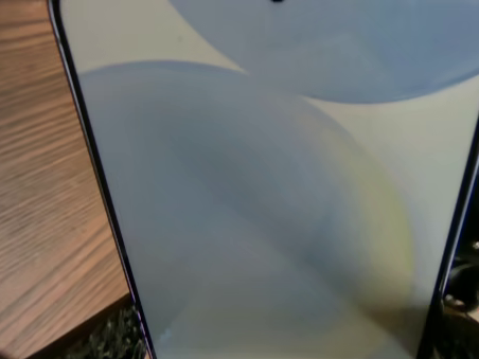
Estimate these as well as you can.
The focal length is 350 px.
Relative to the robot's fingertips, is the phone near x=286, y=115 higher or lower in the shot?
higher

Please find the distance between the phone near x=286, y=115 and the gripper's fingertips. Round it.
around 0.06 metres

